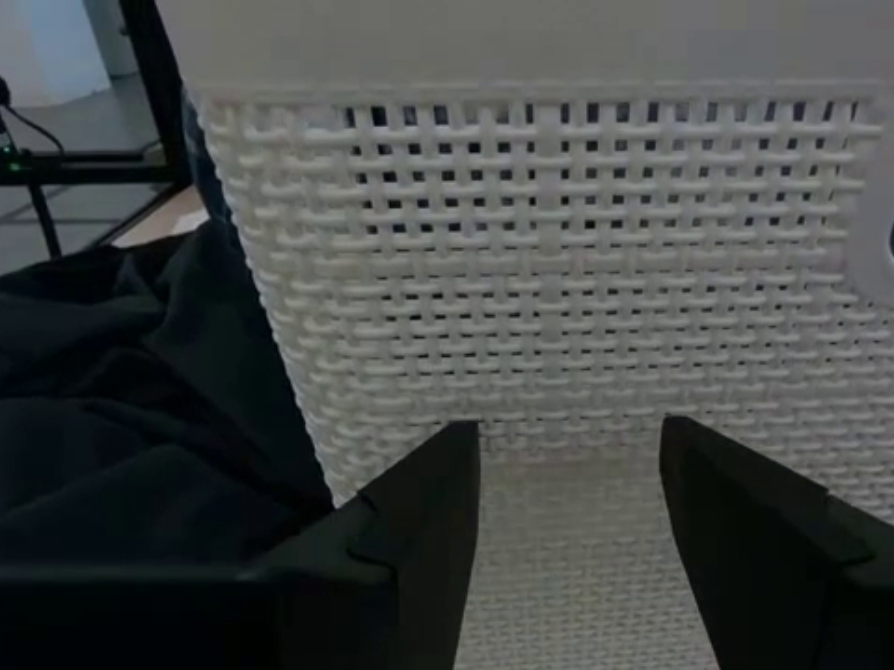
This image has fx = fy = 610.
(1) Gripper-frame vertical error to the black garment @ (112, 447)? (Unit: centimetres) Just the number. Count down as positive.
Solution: +5.0
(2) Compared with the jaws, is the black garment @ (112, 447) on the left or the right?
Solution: left
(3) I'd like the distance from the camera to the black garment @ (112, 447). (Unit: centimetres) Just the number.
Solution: 20.2
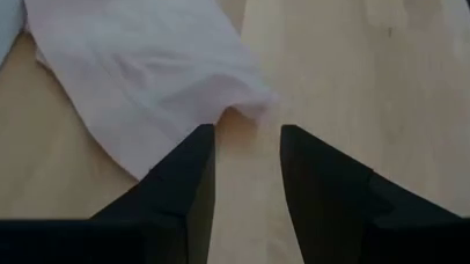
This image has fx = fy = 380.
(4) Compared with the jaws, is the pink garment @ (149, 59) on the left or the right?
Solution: left
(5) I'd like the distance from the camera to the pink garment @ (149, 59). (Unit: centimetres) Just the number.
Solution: 31.4
